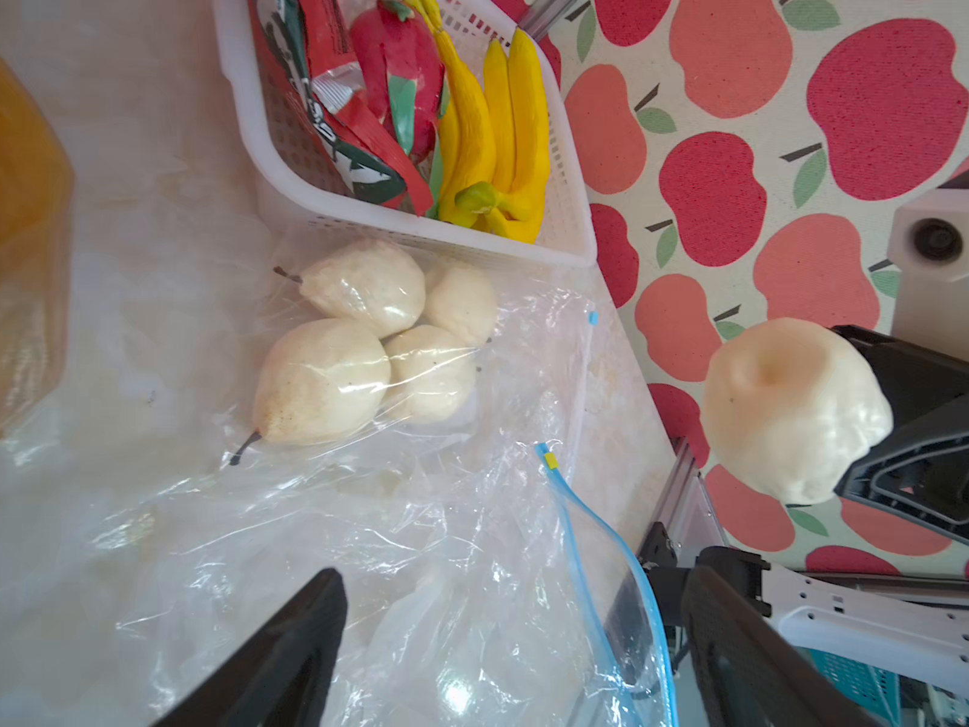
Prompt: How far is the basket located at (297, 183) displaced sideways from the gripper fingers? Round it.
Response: Left 12 cm.

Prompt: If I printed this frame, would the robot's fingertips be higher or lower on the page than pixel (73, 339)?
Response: Lower.

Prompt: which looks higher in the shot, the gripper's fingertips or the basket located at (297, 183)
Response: The basket located at (297, 183).

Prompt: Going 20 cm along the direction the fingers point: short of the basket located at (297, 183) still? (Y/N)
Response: N.

